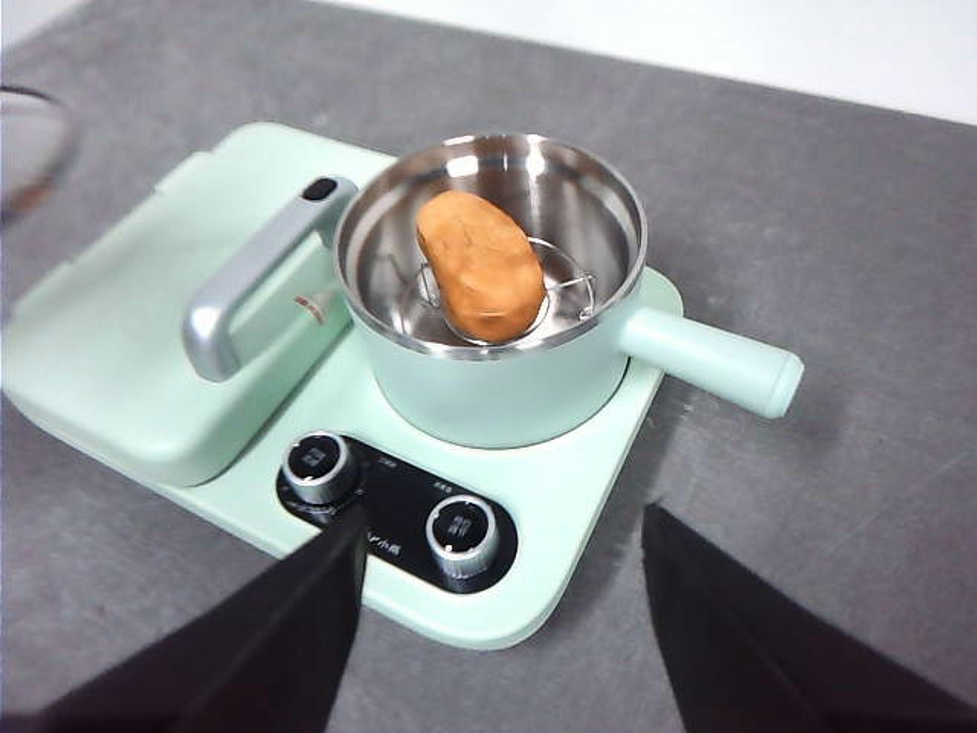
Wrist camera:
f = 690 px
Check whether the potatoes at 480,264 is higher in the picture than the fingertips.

Yes.

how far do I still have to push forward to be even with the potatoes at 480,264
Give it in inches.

Approximately 8.9 inches.

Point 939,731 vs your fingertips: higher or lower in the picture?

Point 939,731 is lower in the picture.

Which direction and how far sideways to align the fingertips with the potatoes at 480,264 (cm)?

Looks like 1.1 centimetres to the left.

